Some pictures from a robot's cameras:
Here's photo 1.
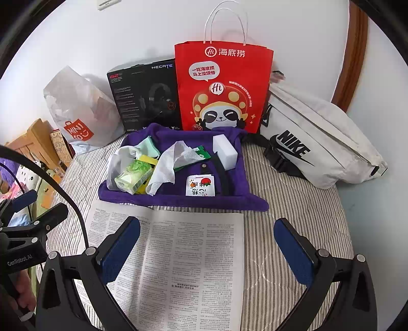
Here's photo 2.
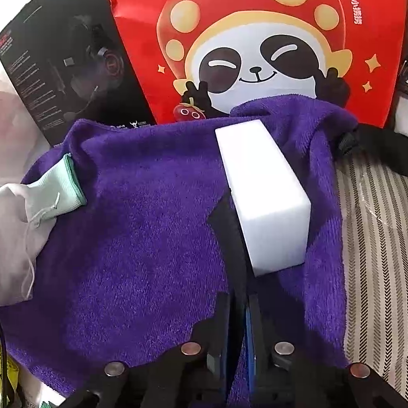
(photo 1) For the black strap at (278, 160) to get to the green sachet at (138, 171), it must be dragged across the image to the left.
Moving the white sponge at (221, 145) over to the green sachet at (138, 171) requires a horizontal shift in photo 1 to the left.
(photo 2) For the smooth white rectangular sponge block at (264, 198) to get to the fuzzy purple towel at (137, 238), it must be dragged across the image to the left.
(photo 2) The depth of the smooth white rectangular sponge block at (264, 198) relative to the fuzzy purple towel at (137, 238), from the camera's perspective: closer.
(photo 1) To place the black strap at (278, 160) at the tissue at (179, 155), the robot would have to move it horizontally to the left in the image.
